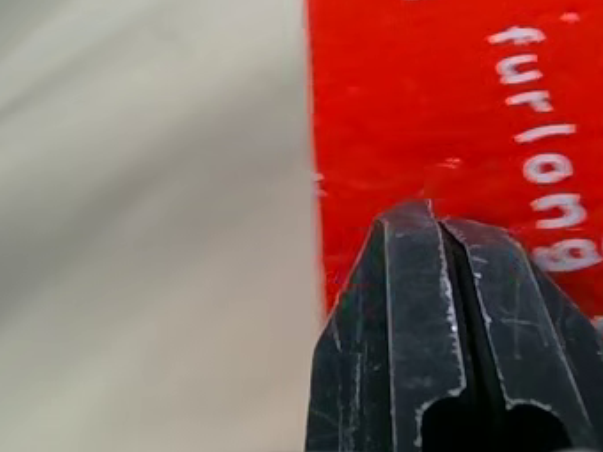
How far back from the lens is the spot at pixel 75,316? [inches] Format: JSON
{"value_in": 8.8}
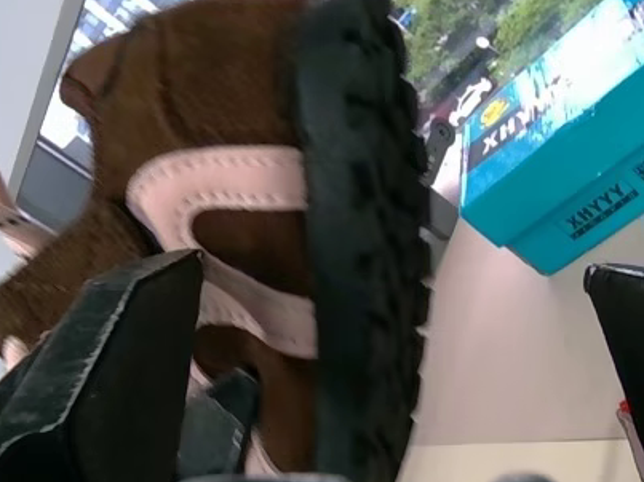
How far back from the lens is the spot at pixel 421,160? [inches] Format: JSON
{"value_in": 4.7}
